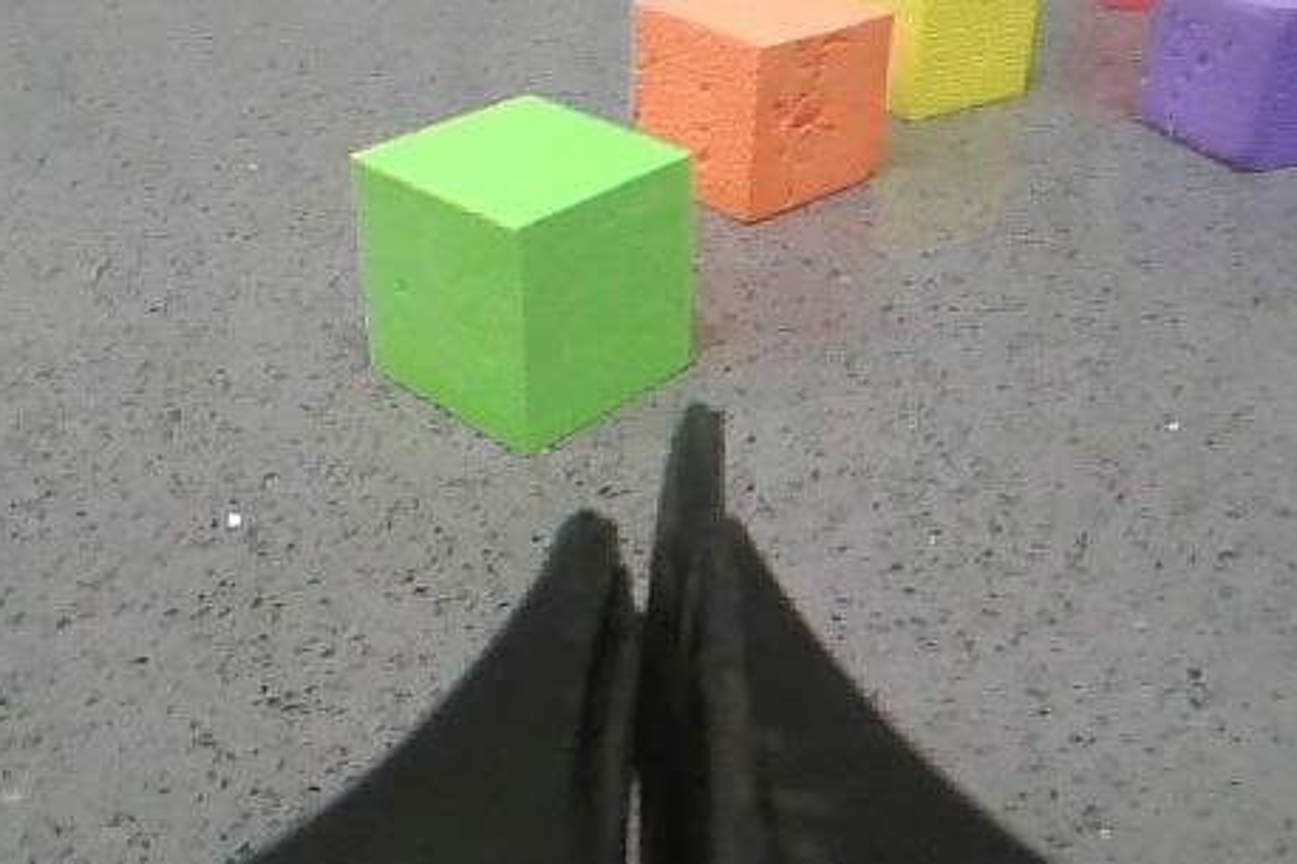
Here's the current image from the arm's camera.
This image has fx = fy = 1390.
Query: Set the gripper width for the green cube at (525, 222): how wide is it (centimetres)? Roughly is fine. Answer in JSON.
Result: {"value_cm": 8}
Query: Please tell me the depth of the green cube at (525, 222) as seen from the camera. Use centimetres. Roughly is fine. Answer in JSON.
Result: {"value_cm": 31}
